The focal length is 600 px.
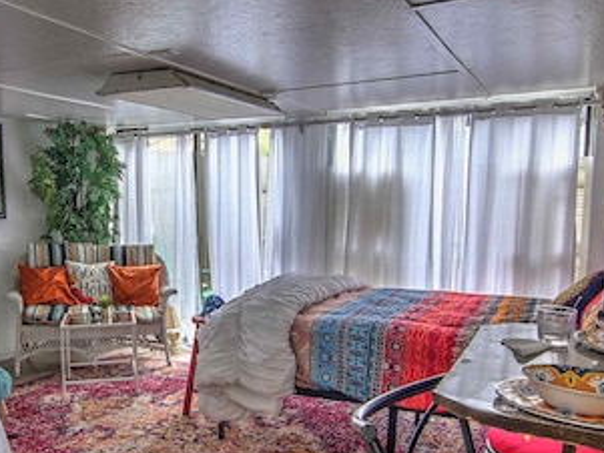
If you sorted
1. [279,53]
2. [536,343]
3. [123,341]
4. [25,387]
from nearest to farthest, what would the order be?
1. [536,343]
2. [279,53]
3. [25,387]
4. [123,341]

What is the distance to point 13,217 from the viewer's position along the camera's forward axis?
517 centimetres

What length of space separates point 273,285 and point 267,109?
1.21 metres

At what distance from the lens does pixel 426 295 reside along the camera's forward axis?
14.2ft

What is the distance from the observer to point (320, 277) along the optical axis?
14.2ft

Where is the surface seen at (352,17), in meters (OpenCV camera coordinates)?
(0.18, -0.81, 2.49)

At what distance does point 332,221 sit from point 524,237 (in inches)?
59.7

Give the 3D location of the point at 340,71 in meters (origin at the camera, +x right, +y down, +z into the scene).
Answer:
(0.19, -0.86, 3.52)

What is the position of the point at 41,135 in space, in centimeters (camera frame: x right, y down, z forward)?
(-240, -83, 538)

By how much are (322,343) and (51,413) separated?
6.22 feet

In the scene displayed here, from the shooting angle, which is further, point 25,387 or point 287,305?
point 25,387

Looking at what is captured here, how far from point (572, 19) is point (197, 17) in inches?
59.5

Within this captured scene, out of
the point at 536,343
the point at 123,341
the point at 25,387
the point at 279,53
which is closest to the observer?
the point at 536,343

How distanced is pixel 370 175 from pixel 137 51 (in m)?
2.69

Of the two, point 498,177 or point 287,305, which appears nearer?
point 287,305

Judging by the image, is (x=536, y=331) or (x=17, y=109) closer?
(x=536, y=331)

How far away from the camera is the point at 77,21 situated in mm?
2375

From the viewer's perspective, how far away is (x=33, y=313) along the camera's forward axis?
4536 mm

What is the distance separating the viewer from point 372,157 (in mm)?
5198

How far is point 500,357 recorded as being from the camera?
1587mm

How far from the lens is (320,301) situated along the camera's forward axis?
3931 mm

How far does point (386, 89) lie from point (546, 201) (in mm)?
1497

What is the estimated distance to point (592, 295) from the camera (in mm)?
2857
